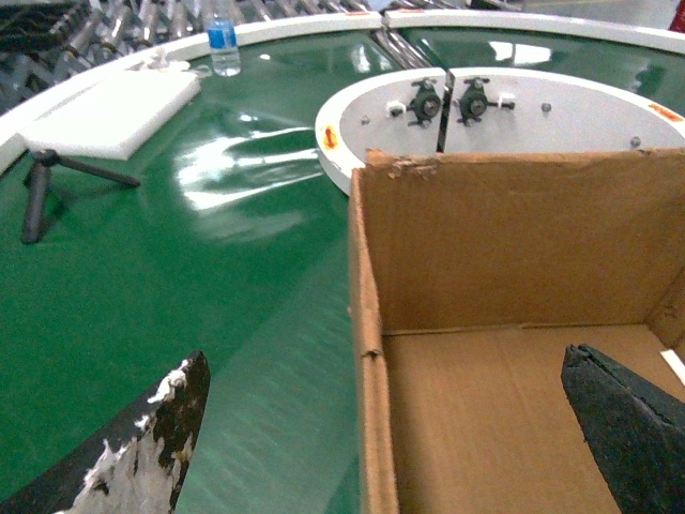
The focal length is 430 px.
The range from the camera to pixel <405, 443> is 14.0 inches.
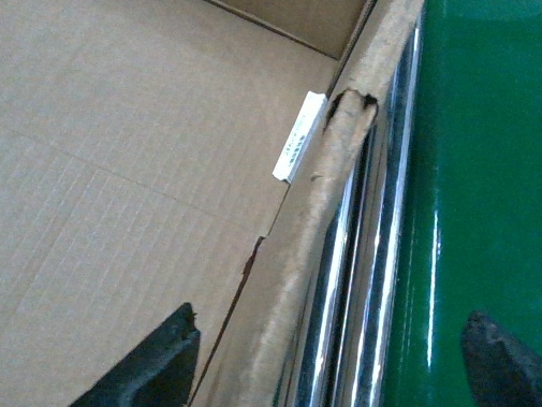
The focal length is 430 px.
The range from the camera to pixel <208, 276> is 10.0 inches.
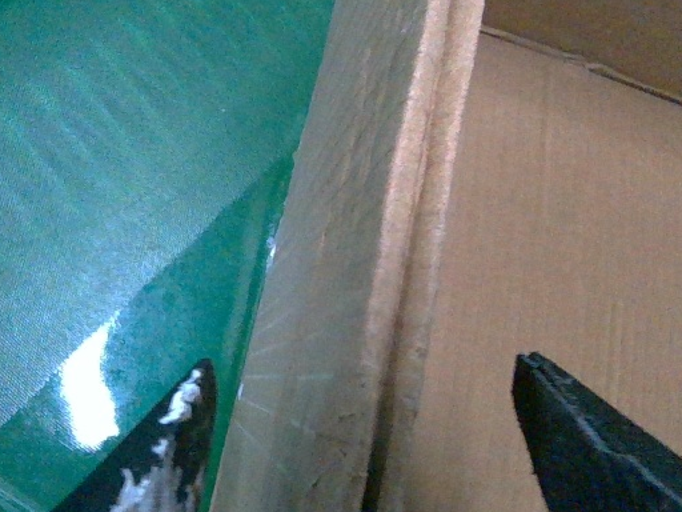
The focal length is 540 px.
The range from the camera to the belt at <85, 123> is 10.5 inches.
